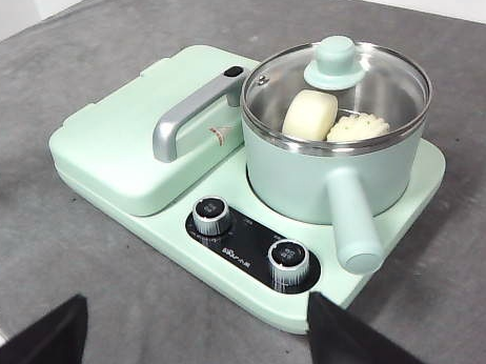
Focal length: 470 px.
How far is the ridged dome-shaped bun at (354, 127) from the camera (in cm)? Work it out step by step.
Real size ≈ 5.0 cm
Edges: (327, 134), (385, 121)
Size in the image = √((385 − 327)² + (134 − 121)²) = 59 px
Distance = focal length × real size / size in the image = 470 × 5.0 / 59 = 39.8 cm
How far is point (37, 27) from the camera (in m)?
0.946
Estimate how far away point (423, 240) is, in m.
0.462
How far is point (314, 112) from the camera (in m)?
0.429
